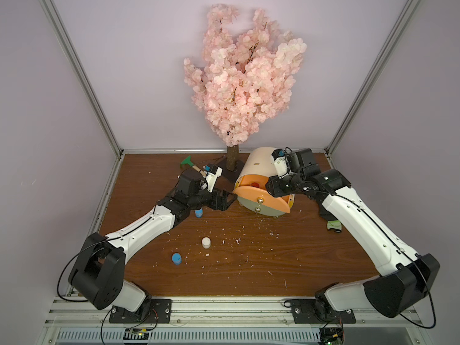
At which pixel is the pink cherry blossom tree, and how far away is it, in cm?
(242, 81), 64.1 cm
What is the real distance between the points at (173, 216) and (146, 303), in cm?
29.3
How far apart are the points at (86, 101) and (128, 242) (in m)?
0.79
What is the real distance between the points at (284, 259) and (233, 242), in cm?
20.1
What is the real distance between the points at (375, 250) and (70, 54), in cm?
111.5
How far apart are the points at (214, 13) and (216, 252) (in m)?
0.84
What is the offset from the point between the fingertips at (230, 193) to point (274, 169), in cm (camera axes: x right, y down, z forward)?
13.2, -8.9, -10.5
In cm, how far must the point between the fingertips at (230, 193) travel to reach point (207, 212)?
21.2
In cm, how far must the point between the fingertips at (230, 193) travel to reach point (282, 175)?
21.7
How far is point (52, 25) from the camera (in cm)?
76.8
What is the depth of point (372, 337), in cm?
70.4
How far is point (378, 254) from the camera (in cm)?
43.1
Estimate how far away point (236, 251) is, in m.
0.88
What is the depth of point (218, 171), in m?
0.75
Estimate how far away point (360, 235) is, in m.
0.46
